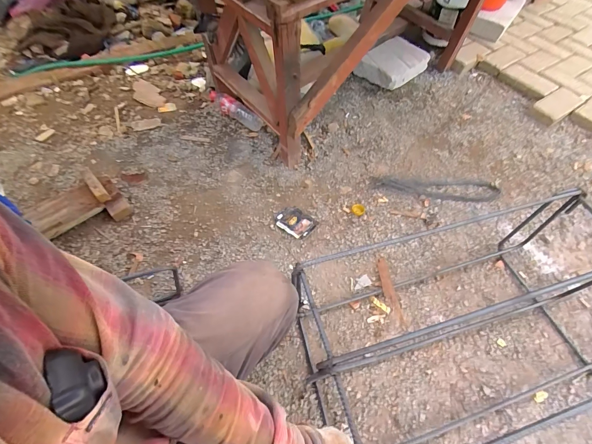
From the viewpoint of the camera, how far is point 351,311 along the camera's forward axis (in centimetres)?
78.5

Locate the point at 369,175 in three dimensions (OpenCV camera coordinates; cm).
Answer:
(24.6, -15.6, 102.5)

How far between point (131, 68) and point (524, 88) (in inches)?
59.57

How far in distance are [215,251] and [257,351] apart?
15.59 inches

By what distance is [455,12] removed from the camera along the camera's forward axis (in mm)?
1135

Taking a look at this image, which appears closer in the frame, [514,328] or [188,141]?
[514,328]

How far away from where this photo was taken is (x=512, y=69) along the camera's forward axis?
47.21 inches

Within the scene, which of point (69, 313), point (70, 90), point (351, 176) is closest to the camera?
point (69, 313)

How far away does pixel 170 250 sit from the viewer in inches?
33.66

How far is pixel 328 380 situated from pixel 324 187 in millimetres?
558

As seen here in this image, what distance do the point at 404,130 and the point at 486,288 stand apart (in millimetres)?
602

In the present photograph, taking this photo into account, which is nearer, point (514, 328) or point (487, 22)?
point (514, 328)

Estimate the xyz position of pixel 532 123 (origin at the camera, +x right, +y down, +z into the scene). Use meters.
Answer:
(0.838, -0.349, 1.086)

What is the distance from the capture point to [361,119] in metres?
1.144

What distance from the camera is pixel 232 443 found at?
33.8 cm

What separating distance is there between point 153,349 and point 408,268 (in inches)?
28.00

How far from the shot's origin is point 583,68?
116.8cm

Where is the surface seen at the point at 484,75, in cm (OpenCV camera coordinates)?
(74.3, -57.8, 120.9)

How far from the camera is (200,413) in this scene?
0.319 meters

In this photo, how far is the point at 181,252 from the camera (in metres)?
0.853

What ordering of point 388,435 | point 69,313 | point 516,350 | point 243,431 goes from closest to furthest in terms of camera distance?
point 69,313, point 243,431, point 388,435, point 516,350

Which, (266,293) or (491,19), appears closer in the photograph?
(266,293)

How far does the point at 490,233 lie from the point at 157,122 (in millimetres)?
1154
